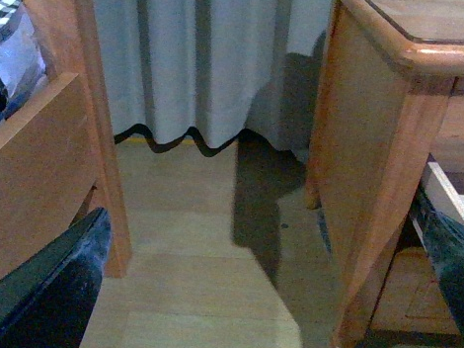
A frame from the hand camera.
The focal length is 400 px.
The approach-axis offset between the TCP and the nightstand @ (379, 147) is 26 centimetres.
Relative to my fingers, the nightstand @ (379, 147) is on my right.
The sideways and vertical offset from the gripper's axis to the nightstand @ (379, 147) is 14 centimetres to the right and 13 centimetres down.
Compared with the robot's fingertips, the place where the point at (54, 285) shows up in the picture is lower.
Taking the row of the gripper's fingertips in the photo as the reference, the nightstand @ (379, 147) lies above it.
